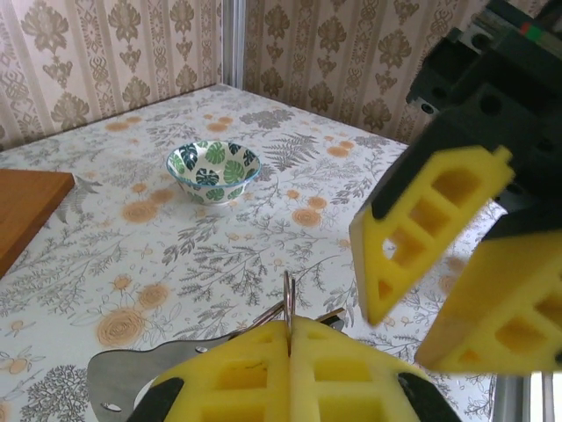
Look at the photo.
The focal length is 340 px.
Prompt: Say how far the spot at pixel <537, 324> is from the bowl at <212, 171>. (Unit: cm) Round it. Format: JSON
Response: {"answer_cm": 46}

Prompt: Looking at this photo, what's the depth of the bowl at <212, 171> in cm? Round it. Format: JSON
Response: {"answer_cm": 51}

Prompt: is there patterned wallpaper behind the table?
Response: yes, there is

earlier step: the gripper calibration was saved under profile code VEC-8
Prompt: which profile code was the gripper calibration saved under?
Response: VEC-8

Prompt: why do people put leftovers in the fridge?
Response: the cold slows down bacteria so the food stays safe to eat for longer.

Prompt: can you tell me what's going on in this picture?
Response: yellow robot gripper fingers are over a table with a floral covering, with a leaf-patterned bowl, some metal utensils and the edge of a wooden board in view.

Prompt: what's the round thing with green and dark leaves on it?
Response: a small bowl

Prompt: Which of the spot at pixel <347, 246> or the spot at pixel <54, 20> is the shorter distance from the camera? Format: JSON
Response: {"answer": "spot at pixel <347, 246>"}

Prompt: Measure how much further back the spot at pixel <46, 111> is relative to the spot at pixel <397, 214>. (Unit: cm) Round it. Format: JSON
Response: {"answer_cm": 47}

